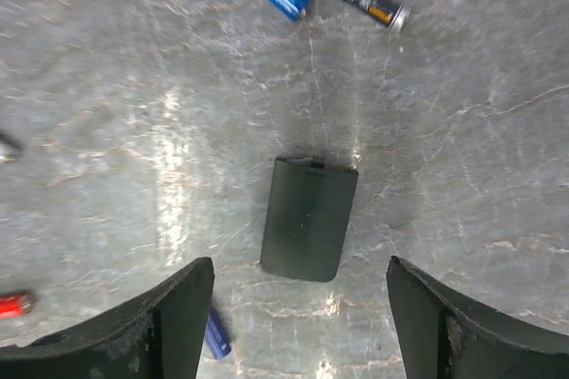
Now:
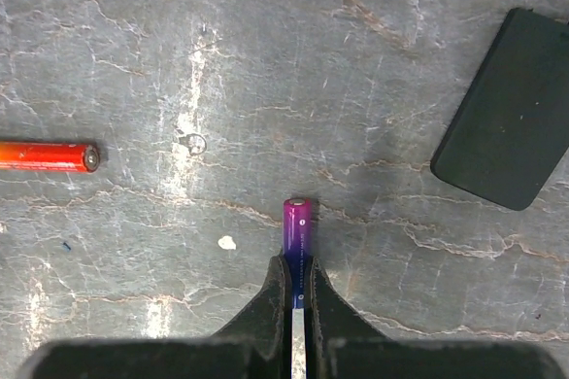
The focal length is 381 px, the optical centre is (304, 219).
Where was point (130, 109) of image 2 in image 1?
[47, 264]
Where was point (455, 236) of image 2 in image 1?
[297, 304]
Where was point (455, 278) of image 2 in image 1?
[309, 333]
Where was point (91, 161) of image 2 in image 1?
[26, 306]
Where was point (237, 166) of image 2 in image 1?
[130, 287]
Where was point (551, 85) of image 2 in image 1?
[316, 200]
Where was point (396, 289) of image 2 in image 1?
[269, 348]
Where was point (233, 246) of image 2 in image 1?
hidden
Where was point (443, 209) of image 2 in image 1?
[281, 288]
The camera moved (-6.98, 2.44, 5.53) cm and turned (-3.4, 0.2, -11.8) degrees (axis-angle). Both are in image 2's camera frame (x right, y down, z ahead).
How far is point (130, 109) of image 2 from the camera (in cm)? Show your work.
Same point in image 1: (47, 264)
Lens distortion: small
Corrected for the turn = (47, 264) rotated by (3.4, -0.2, 11.8) degrees = (44, 188)
Parallax in x = 44 - 130 = -86 px
Pixels from centre = 44 - 304 = -260 px
Depth = (focal length × move right - pixels from centre × move ahead) / parallax = (381 × (-6.98) - (-260) × 5.53) / (-86) = (-2659.38 - (-1437.8)) / (-86) = -1221.58 / (-86) = 14.2 cm
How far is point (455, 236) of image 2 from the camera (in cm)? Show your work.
Same point in image 1: (297, 304)
Lens distortion: small
Corrected for the turn = (297, 304) rotated by (3.4, -0.2, 11.8) degrees = (281, 277)
Parallax in x = 281 - 455 = -174 px
Pixels from centre = 281 - 304 = -23 px
Depth = (focal length × move right - pixels from centre × move ahead) / parallax = (381 × (-6.98) - (-23) × 5.53) / (-174) = (-2659.38 - (-127.19)) / (-174) = -2532.19 / (-174) = 14.6 cm
